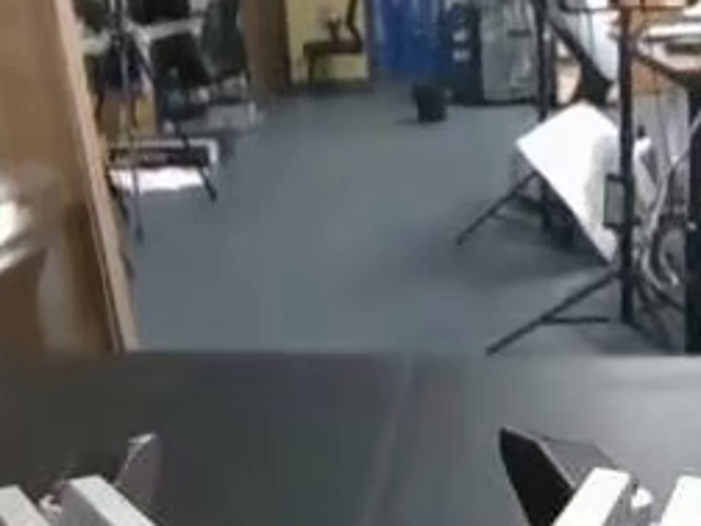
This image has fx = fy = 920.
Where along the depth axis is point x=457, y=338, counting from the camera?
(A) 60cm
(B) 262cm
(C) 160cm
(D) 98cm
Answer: B
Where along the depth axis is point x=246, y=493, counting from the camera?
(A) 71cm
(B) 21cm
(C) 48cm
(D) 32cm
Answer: C
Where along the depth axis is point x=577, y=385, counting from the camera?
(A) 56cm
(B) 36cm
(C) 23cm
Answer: A
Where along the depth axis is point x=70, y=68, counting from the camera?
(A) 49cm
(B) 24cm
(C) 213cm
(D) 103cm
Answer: D
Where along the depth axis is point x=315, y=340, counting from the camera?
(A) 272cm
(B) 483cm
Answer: A
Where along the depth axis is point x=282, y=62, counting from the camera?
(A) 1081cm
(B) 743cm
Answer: B
